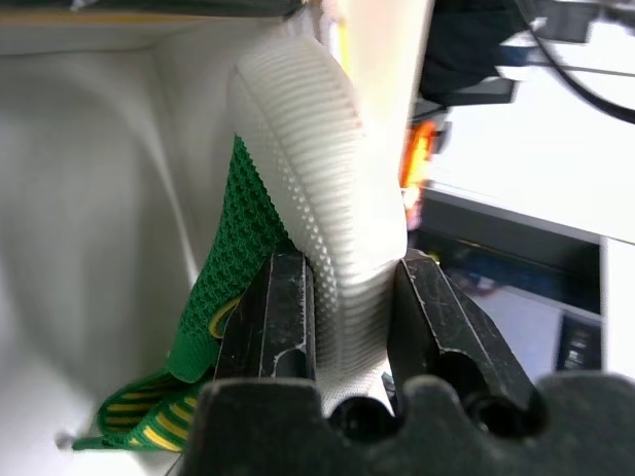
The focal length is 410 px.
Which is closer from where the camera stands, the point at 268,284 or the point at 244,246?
the point at 268,284

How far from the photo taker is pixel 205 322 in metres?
0.121

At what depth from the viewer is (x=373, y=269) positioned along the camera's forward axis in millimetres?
77

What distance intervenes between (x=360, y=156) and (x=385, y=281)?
0.024 meters

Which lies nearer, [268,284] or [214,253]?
[268,284]

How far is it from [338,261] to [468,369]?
0.093ft

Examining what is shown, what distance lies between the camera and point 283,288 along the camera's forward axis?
7.0 cm

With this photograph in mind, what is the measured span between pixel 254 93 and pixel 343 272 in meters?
0.038

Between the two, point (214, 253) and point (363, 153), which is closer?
point (363, 153)

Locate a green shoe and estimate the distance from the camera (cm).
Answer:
[301,194], 7.5 cm

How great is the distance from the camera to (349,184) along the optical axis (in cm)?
7.5

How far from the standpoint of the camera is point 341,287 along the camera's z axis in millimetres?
77

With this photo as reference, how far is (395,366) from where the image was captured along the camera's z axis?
0.079 metres

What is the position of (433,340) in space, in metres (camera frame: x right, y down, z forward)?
(0.019, 0.016, 0.065)

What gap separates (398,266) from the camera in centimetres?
8.0

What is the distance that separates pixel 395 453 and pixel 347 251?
0.035 meters

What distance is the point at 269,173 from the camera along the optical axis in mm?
79

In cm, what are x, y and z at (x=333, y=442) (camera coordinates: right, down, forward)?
(0.2, 2.6, 5.1)
